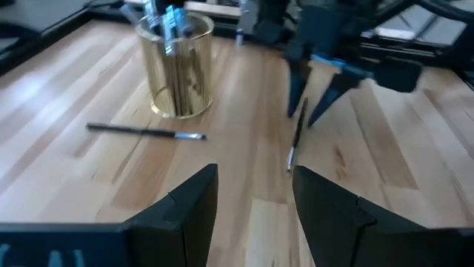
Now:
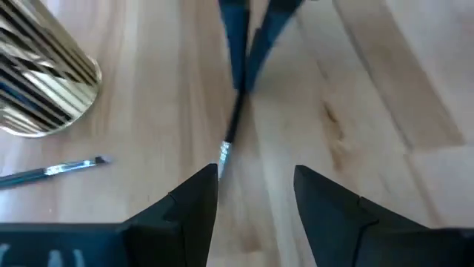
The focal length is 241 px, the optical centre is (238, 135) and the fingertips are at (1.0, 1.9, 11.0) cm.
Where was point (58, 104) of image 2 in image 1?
[192, 104]
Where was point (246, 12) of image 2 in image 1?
[303, 82]
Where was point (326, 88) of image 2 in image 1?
[339, 140]
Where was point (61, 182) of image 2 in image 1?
[178, 143]
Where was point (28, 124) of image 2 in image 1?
[170, 110]
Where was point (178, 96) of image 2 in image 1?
[250, 121]
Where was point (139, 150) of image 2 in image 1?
[226, 140]
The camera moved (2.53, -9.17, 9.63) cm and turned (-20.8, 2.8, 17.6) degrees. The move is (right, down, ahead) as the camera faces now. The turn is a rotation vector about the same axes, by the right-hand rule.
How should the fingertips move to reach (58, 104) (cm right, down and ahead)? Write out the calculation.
In image 1: (192, 104)
Lens distortion: small
Without the rotation = (192, 104) rotated by (20.8, -2.8, -17.6) degrees = (151, 27)
Disparity in x = 151 - 58 = 93 px
Pixels from centre = 151 - 238 = -87 px
Depth = (focal length * move right - pixels from centre * move ahead) / disparity = (241 * 2.53 - (-87) * 9.63) / 93 = (609.73 - (-837.81)) / 93 = 1447.54 / 93 = 15.6 cm
Right of the camera: about -11.9 cm
Down from the camera: about -2.1 cm
Offset = (right, down, depth) - fingertips = (-11.9, -2.1, 15.6) - (1.0, 1.9, 11.0) = (-12.9, -4.0, 4.6) cm
Between the fingers? no
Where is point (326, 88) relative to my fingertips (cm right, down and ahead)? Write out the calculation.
In image 1: (339, 140)
Lens distortion: small
Without the rotation = (339, 140) rotated by (20.8, -2.8, -17.6) degrees = (316, 19)
Disparity in y = 19 - 88 = -69 px
Pixels from centre = 19 - 135 = -116 px
Depth = (focal length * move down - pixels from centre * move ahead) / disparity = (241 * (-9.17) - (-116) * 9.63) / (-69) = (-2209.97 - (-1117.08)) / (-69) = -1092.89 / (-69) = 15.8 cm
Right of the camera = (x - centre x) * depth / focal length = (326 - 238) * 15.8 / 241 = 5.8 cm
Down from the camera = (y - centre y) * depth / focal length = (88 - 135) * 15.8 / 241 = -3.1 cm
Offset = (right, down, depth) - fingertips = (5.8, -3.1, 15.8) - (1.0, 1.9, 11.0) = (4.8, -5.0, 4.8) cm
Between the fingers? no
